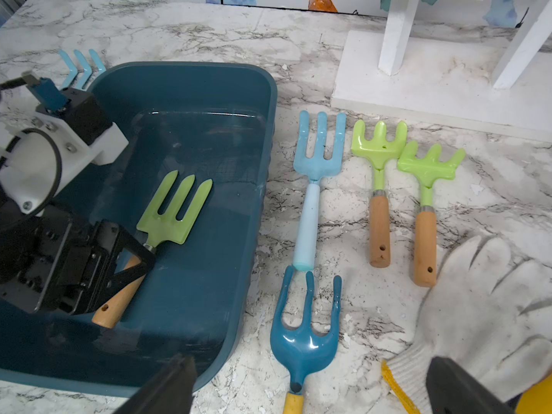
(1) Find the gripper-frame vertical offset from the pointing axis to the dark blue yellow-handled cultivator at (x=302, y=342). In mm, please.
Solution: down by 128
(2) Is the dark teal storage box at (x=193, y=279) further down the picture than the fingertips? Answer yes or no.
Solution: no
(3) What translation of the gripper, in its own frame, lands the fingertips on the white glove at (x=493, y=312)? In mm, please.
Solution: right by 193, down by 103, forward by 141
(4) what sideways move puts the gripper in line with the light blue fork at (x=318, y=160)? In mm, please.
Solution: right by 17
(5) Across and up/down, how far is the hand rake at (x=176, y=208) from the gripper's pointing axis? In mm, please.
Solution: left by 165, down by 38
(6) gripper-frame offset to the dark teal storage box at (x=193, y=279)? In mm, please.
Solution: left by 129, down by 94, forward by 179
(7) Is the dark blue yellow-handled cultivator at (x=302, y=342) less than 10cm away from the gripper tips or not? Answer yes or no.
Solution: no
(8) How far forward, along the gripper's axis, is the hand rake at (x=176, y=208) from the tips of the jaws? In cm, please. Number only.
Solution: 24.2
